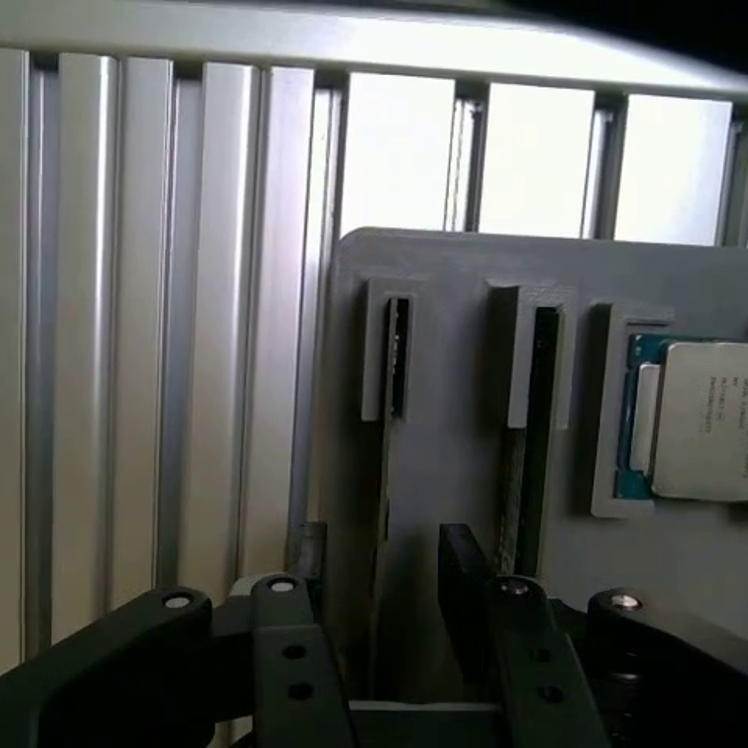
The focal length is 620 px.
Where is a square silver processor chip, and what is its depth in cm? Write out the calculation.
Pixel: (731, 396)
Endpoints: (720, 500), (736, 344)
Size in the image = √((736 − 720)² + (500 − 344)²) = 157 px
Real size ≈ 4.2 cm
Distance = focal length × real size / size in the image = 620 × 4.2 / 157 = 16.6 cm
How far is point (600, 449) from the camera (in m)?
0.164
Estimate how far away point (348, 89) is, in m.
0.172
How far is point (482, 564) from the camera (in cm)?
12.8
